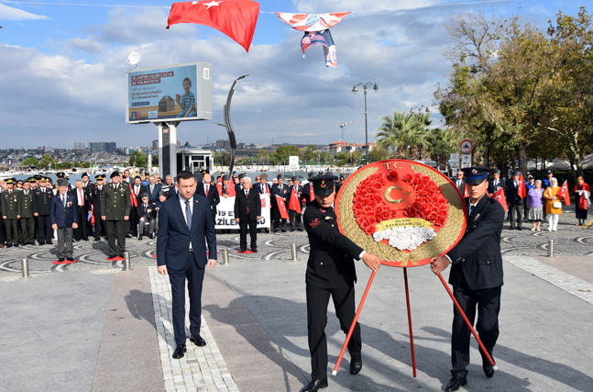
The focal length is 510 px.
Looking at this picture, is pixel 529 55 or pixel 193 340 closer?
pixel 193 340

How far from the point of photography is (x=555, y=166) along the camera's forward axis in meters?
44.5

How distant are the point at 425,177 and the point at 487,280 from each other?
1.07m

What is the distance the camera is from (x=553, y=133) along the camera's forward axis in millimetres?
29571

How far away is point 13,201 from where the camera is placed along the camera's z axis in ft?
47.2

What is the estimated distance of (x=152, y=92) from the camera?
42776 millimetres

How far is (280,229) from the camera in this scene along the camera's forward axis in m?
17.6

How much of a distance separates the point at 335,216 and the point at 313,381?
58.8 inches

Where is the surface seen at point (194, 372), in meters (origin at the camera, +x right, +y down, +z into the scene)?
(-1.03, 1.78, 5.13)

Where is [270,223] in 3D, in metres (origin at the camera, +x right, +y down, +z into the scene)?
(-0.89, 0.95, 17.62)

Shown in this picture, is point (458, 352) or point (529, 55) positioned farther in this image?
point (529, 55)

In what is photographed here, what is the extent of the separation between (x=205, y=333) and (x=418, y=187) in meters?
3.32

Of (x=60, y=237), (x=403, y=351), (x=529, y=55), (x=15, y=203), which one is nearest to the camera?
(x=403, y=351)

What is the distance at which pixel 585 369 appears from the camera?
4.91m

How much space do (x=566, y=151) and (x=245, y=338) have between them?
31453 mm

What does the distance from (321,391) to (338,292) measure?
89 cm

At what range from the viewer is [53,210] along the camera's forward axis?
11.2 m

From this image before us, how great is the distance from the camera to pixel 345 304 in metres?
4.75

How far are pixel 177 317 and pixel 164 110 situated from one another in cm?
3894

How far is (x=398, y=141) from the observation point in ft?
123

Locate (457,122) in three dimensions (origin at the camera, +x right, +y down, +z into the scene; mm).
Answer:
(8268, -3756, 26183)

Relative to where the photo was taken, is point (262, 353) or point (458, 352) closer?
point (458, 352)

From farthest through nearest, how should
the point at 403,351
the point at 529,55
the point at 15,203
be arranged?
the point at 529,55
the point at 15,203
the point at 403,351
